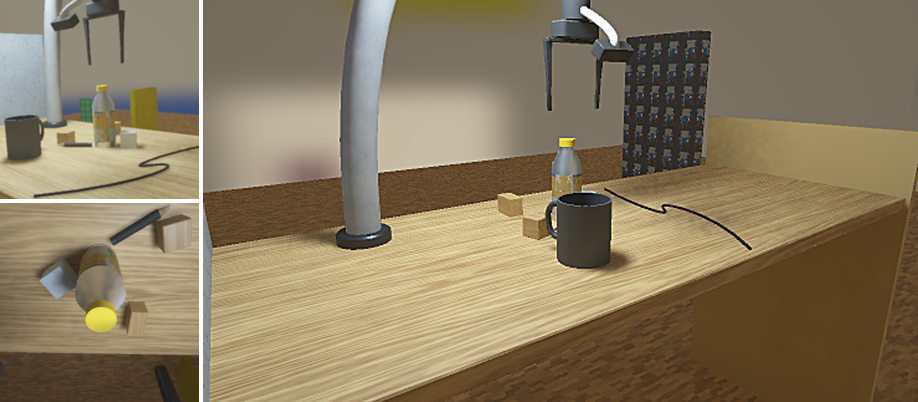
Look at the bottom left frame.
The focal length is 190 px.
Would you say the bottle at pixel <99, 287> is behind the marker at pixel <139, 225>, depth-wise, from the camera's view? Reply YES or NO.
NO
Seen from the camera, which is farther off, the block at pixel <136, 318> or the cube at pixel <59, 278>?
the block
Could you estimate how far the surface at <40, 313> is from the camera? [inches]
roughly 14.6 in
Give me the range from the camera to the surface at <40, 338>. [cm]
roughly 40.5 cm
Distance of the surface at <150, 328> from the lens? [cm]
roughly 39.3 cm
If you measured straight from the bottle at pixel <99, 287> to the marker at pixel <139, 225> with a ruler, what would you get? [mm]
roughly 137 mm
